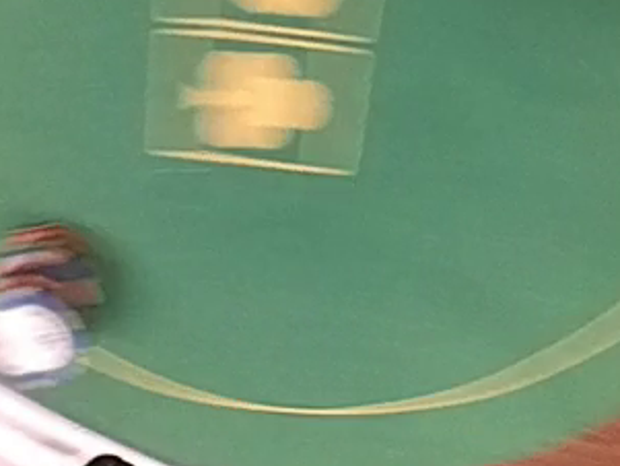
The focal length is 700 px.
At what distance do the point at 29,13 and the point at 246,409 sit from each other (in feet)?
0.557

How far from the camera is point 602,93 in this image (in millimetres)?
215

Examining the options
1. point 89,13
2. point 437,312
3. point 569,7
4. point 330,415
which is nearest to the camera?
point 569,7

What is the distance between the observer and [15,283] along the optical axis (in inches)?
9.23

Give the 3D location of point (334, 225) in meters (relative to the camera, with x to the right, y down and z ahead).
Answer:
(0.009, -0.003, 0.243)

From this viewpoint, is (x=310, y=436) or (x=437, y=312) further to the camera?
(x=310, y=436)

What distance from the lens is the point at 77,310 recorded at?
236 mm

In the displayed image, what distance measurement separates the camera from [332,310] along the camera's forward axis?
0.254 metres

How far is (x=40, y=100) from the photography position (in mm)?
242

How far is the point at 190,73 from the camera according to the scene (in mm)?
231

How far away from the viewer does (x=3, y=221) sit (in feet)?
0.857

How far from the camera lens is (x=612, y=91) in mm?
214

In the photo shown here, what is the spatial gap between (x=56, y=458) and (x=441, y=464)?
0.172 meters

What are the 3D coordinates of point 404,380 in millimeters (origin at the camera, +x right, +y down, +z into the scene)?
(35, 56, 261)

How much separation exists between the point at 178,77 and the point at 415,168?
0.086 metres

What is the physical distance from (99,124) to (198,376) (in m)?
0.103

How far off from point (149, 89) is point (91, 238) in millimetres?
62

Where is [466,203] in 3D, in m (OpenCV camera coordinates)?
(0.053, -0.010, 0.234)

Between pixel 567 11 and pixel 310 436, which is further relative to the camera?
pixel 310 436

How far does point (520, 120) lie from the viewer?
222 mm

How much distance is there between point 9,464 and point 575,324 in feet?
0.862

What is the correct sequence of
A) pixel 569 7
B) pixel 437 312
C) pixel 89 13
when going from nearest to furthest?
pixel 569 7 < pixel 89 13 < pixel 437 312

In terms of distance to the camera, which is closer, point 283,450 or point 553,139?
point 553,139
